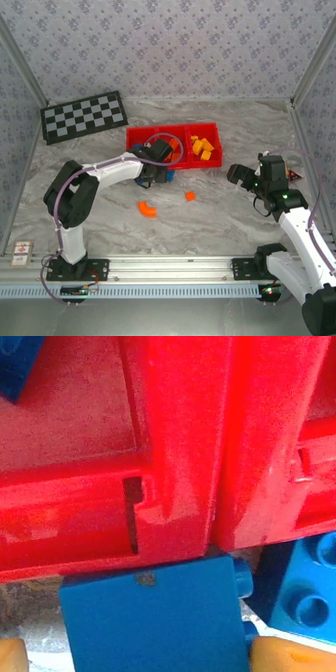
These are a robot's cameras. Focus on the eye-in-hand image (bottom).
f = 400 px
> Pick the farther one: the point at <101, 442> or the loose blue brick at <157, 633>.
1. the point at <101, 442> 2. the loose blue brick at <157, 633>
1.
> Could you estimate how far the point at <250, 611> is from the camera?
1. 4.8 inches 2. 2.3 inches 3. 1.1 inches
1.
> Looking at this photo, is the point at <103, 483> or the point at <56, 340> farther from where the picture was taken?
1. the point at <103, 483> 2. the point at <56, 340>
2.
